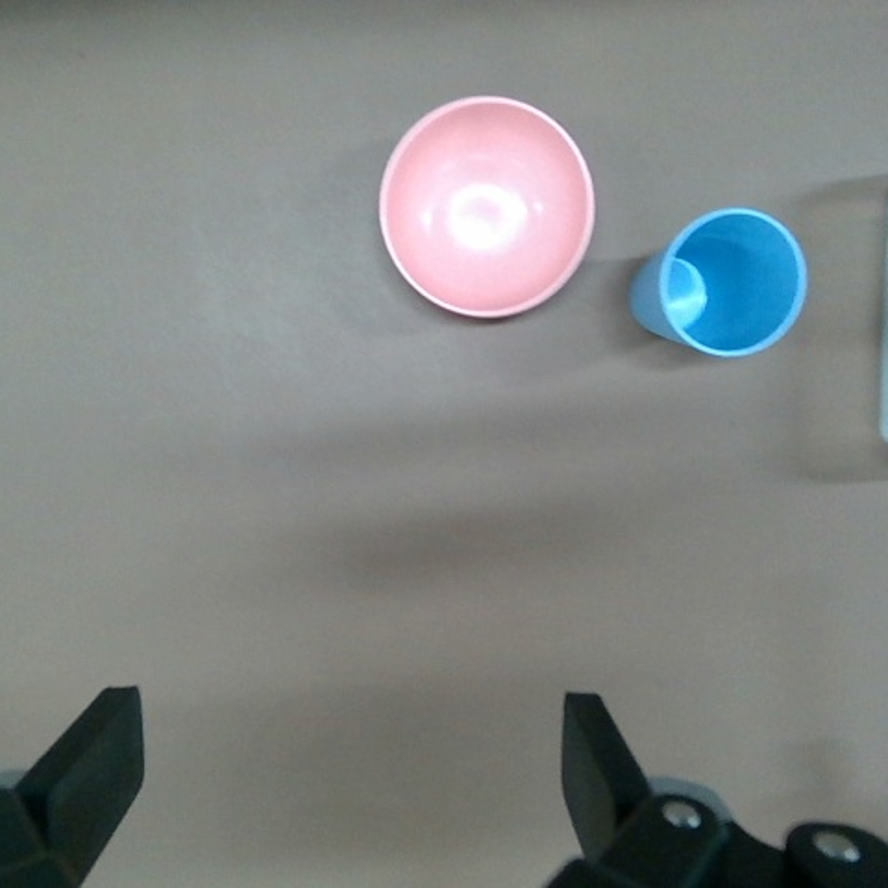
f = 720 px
Side to side, the width of the pink bowl is about 0.136m.
The range from the camera to the pink bowl is 0.487m.
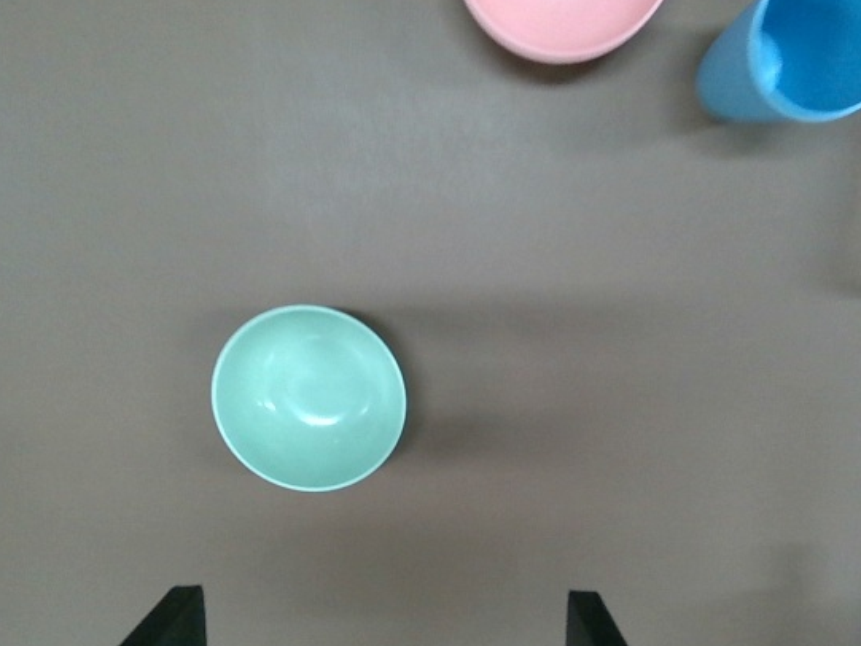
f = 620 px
Side to side, the width of the green bowl near (309, 396) is about 0.135m.
The range from the camera to the green bowl near (309, 396) is 0.473m.
